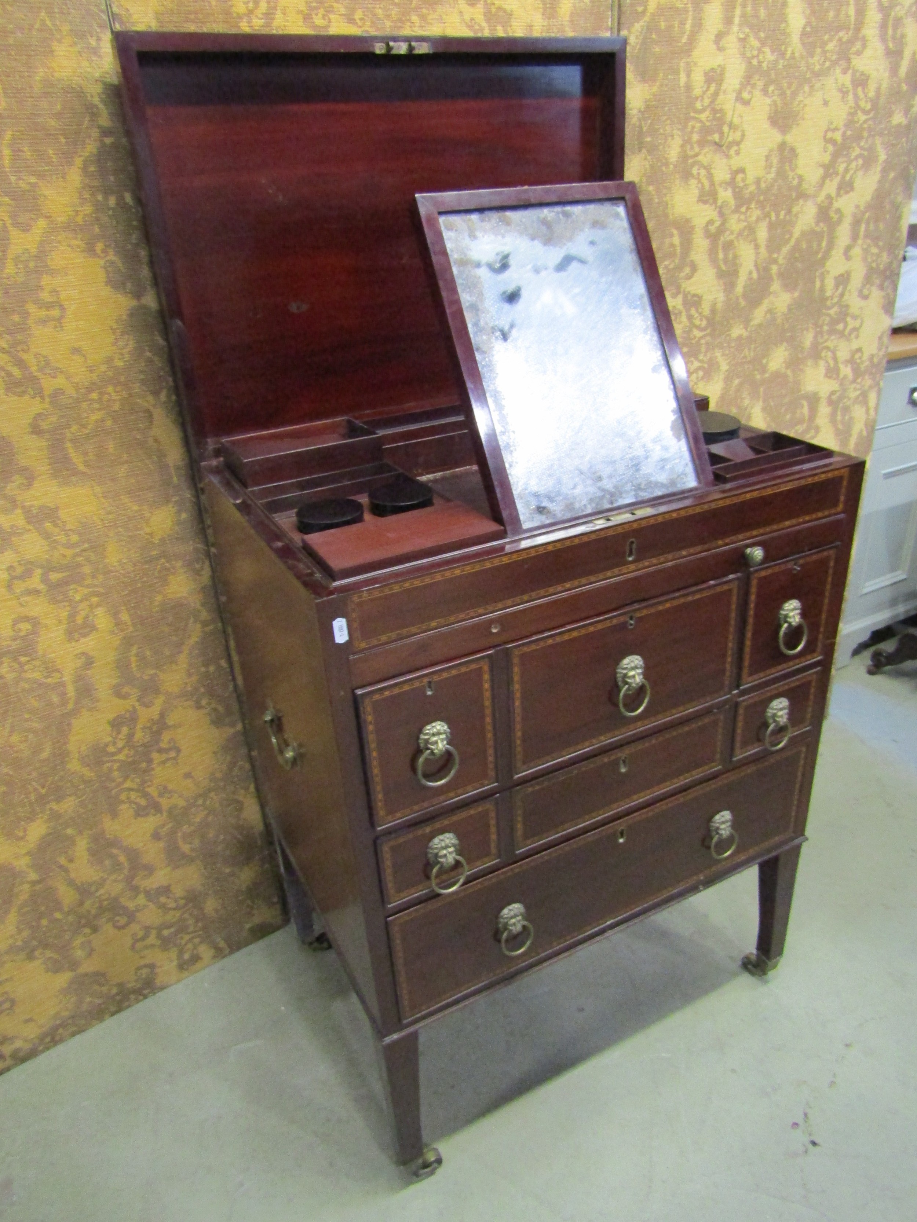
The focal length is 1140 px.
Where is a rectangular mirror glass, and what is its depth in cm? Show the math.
Position in the image: (567, 356)
Endpoints: (518, 206), (619, 505)
Size in the image = sqrt((619 - 518)^2 + (505 - 206)^2) = 316 px
Physical size ≈ 37.5 cm
Distance = focal length * physical size / size in the image = 1140 * 37.5 / 316 = 135.3 cm
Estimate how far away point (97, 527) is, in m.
1.538
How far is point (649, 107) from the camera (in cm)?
170.9
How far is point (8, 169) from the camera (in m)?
1.351
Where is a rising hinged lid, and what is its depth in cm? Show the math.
Position in the image: (336, 202)
Endpoints: (168, 315), (623, 40)
Size in the image = sqrt((623 - 168)^2 + (315 - 40)^2) = 532 px
Physical size ≈ 69.6 cm
Distance = focal length * physical size / size in the image = 1140 * 69.6 / 532 = 149.1 cm
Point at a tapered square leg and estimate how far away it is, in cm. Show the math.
Position in the image: (406, 1101)
Endpoints: (395, 1035), (419, 1178)
Size in the image = sqrt((419 - 395)^2 + (1178 - 1035)^2) = 145 px
Physical size ≈ 19.1 cm
Distance = focal length * physical size / size in the image = 1140 * 19.1 / 145 = 150.2 cm
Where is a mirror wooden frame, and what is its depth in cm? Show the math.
Position in the image: (471, 360)
Endpoints: (498, 192), (603, 522)
Size in the image = sqrt((603 - 498)^2 + (522 - 192)^2) = 346 px
Physical size ≈ 39.6 cm
Distance = focal length * physical size / size in the image = 1140 * 39.6 / 346 = 130.5 cm
